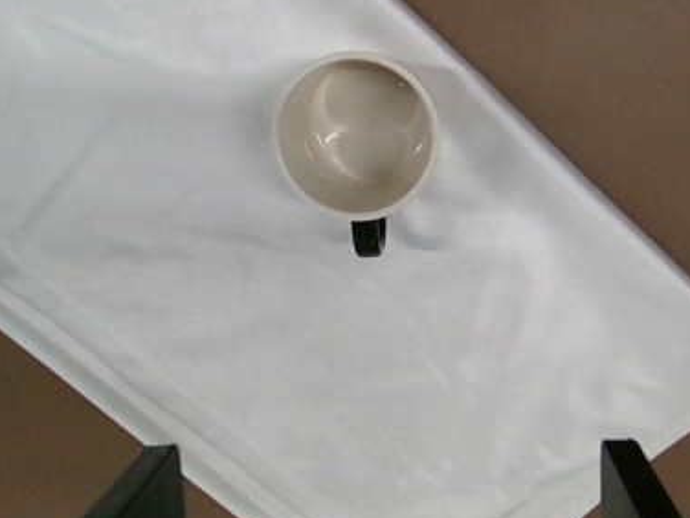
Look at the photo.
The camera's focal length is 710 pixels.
Query: From which side should air be blown at the cloth located at 127,118 to move it away from the photo's middle, left or right?
Options: left | right
Result: right
Query: Which side of the photo is the cloth located at 127,118 on, left or right?
Options: left | right
Result: left
